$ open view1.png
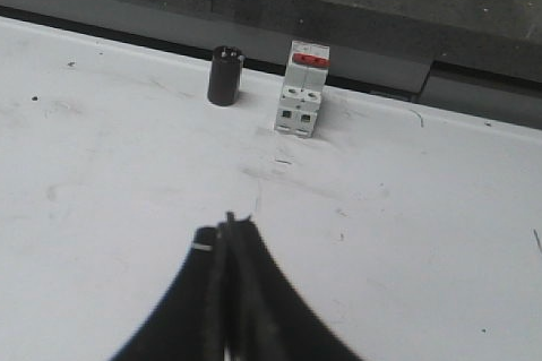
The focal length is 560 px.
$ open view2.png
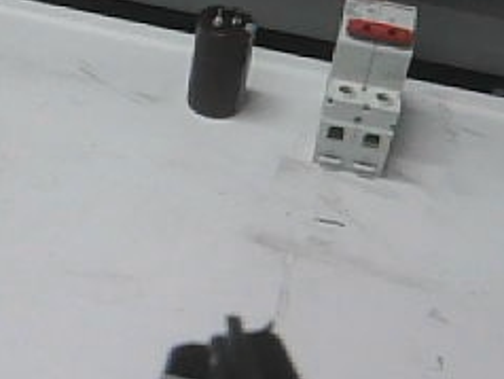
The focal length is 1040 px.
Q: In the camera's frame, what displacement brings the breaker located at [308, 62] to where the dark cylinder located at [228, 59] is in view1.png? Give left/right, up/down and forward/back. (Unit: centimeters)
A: Left: 7.0 centimetres; up: 0.6 centimetres; forward: 2.8 centimetres
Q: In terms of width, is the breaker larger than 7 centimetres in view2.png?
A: Nope
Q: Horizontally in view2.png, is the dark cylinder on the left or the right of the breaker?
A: Left
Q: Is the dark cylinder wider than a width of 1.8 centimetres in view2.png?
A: Yep
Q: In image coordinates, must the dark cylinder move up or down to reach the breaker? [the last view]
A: Down
